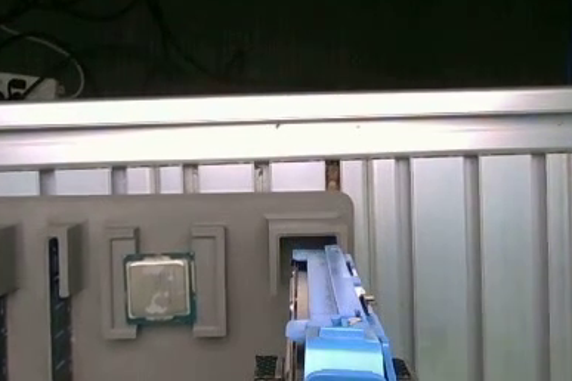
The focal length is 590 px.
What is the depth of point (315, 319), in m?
0.16
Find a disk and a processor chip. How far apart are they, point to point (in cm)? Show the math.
Disk: pixel (339, 333), depth ≈ 14.4 cm
Processor chip: pixel (155, 288), depth ≈ 30.6 cm
Difference in the image plane ≈ 9.0 cm
Depth difference = 30.6 - 14.4 = 16.2 cm
Distance = sqrt(difference in the image plane^2 + depth difference^2) = sqrt(9.0^2 + 16.2^2) = 18.5 cm
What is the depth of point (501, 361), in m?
0.34
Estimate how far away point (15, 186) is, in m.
0.32
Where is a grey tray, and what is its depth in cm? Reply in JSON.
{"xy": [36, 222], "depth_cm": 31.4}
